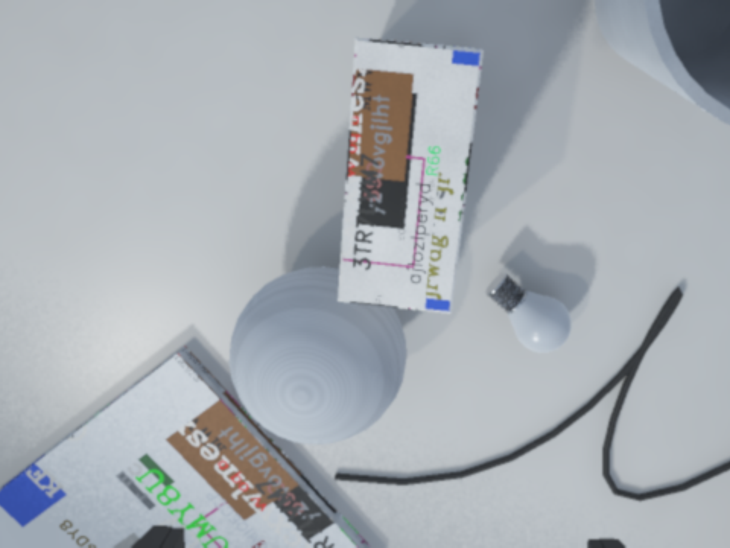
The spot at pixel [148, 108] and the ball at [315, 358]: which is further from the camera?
the spot at pixel [148, 108]
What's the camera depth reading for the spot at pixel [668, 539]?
roughly 316 mm
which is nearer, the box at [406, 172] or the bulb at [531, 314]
the box
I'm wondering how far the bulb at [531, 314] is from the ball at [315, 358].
roughly 89 mm
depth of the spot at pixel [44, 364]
roughly 324 mm
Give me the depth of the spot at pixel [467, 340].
roughly 297 mm
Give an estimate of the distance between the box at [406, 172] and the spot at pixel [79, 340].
roughly 187 mm
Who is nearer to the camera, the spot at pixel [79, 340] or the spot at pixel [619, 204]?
the spot at pixel [619, 204]
